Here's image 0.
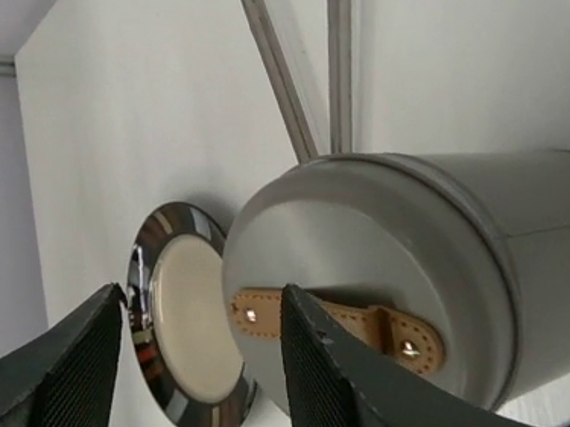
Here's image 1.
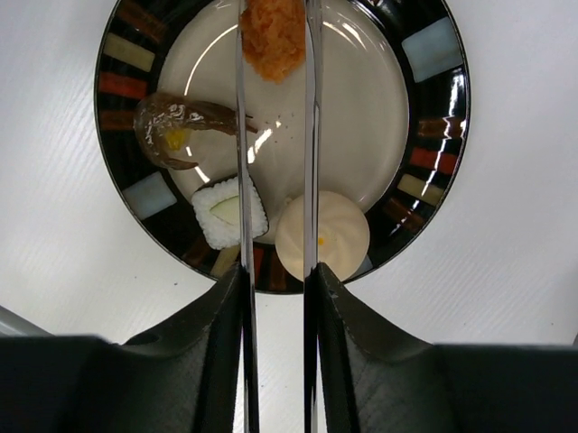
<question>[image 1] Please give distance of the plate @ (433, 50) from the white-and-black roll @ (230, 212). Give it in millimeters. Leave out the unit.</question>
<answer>150</answer>
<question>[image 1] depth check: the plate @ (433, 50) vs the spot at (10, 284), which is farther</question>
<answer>spot at (10, 284)</answer>
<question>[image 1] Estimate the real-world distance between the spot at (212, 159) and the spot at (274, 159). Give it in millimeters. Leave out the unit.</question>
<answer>40</answer>
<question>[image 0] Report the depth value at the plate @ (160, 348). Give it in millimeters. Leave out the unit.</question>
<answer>611</answer>
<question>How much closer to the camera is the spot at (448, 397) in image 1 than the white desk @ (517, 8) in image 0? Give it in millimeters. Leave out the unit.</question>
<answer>291</answer>
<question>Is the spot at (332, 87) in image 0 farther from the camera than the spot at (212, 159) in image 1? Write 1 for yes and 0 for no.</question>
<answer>1</answer>
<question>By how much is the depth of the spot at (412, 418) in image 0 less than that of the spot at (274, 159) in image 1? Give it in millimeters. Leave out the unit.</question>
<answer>161</answer>
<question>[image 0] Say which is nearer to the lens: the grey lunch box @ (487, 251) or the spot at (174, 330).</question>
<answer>grey lunch box @ (487, 251)</answer>
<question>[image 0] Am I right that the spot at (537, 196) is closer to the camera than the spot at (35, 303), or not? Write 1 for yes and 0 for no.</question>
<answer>1</answer>
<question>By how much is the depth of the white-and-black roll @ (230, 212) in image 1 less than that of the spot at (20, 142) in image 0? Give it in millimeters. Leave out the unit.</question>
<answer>786</answer>
